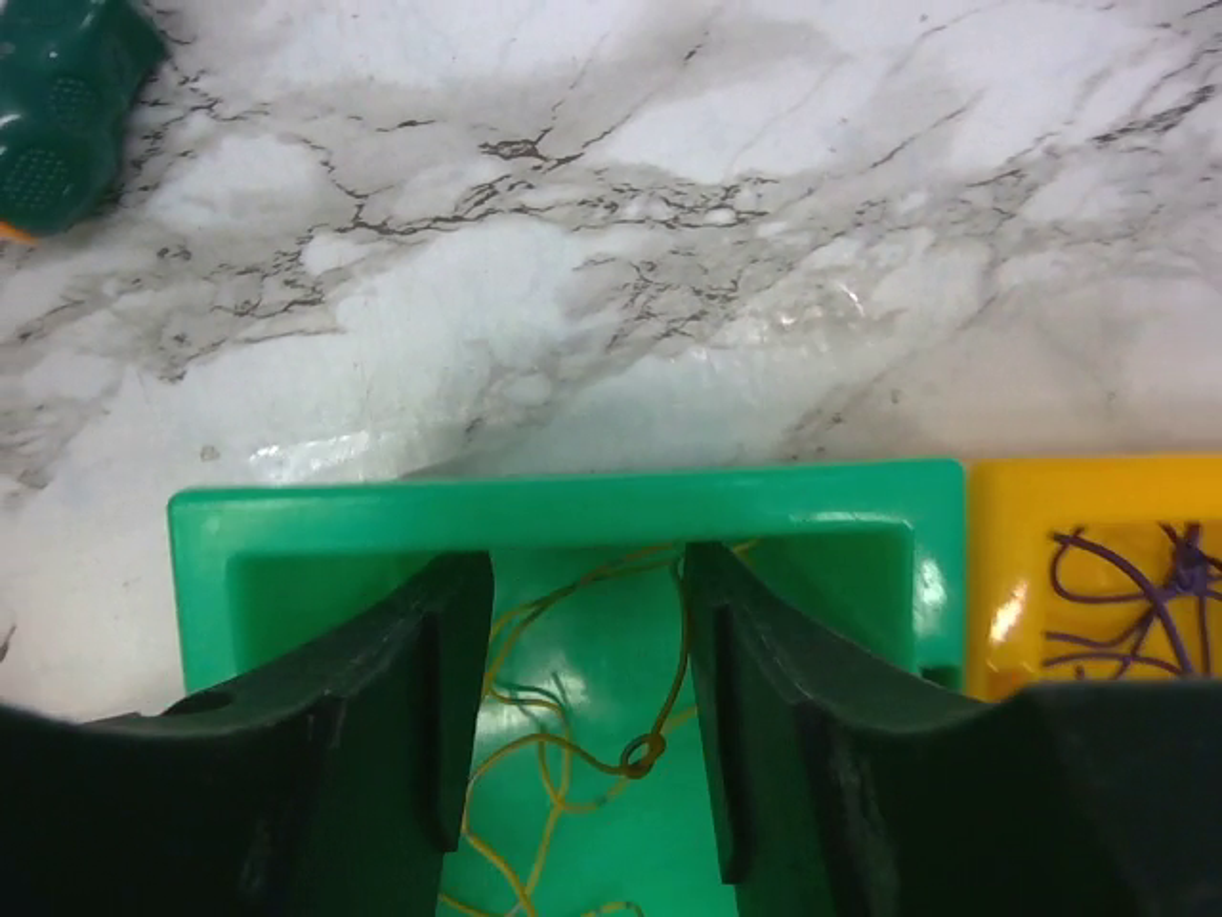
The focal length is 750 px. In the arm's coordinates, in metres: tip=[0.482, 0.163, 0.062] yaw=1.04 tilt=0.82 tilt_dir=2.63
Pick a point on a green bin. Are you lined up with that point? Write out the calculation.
Green bin: at (573, 501)
Spot straight below the gripper: (596, 531)
Error right in the image ≈ 0.001 m
Error up in the image ≈ 0.017 m
Image right, in the arm's axes = (cos(yaw), sin(yaw)) = (cos(1.04), sin(1.04)) = (0.506, 0.862)
Image up, in the arm's axes = (-sin(yaw), cos(yaw)) = (-0.862, 0.506)
Move = error right · image right + error up · image up = 0.001 · (0.506, 0.862) + 0.017 · (-0.862, 0.506) = (-0.014, 0.009) m
Target = tip + move = (0.482, 0.163) + (-0.014, 0.009) = (0.468, 0.172) m
Length of the move = √((-0.014)² + 0.009²) = 0.017 m
Lined up (within 0.02 m)? 0.017 < 0.02, so yes
